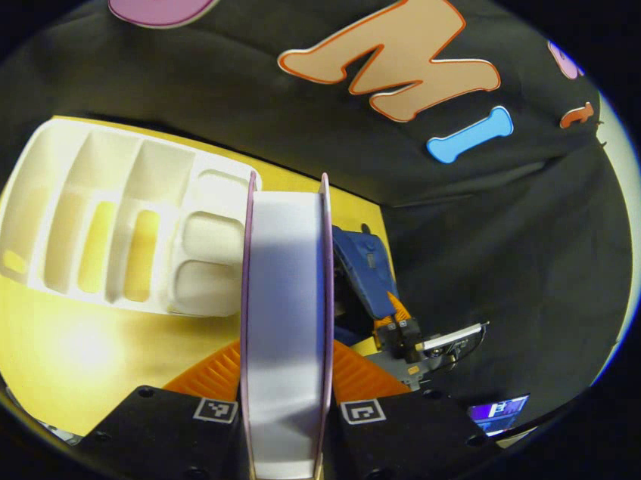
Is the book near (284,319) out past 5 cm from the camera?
yes
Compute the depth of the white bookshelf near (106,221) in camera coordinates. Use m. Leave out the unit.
0.309
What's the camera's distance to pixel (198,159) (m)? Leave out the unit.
0.291
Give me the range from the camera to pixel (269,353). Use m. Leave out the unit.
0.092
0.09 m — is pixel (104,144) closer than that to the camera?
no
